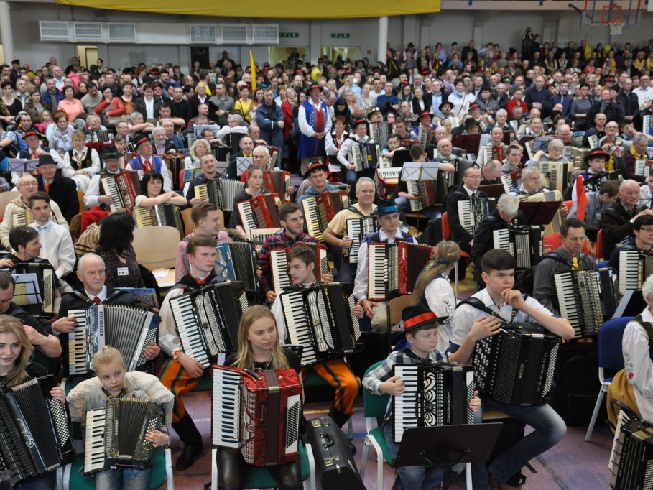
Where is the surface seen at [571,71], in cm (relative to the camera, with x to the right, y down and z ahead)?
(738, -523, 1963)

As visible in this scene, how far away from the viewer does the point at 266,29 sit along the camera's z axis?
23.0 metres

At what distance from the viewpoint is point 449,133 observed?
11912mm

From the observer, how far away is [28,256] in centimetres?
541

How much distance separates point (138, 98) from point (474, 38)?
15.7m

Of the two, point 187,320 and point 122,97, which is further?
point 122,97

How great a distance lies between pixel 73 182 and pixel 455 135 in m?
6.73

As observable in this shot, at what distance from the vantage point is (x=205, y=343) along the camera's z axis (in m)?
4.53

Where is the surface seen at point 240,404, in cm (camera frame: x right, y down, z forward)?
(-50, 93, 373)

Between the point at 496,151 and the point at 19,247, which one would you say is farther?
the point at 496,151

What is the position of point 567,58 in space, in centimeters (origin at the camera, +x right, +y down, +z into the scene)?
(839, -648, 2266)

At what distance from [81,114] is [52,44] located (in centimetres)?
977

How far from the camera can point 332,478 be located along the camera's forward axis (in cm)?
370

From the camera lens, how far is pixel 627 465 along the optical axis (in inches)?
162

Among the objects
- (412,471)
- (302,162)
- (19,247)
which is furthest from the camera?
(302,162)

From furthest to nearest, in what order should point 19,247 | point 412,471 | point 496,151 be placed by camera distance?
1. point 496,151
2. point 19,247
3. point 412,471

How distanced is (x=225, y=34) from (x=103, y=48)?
165 inches

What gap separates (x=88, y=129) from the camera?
1150 cm

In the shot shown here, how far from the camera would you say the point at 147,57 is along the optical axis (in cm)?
2237

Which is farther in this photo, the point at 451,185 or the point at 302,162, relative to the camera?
the point at 302,162

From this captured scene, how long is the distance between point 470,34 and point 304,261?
2244 cm

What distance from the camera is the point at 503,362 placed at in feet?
13.7

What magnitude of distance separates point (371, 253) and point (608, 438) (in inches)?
95.0
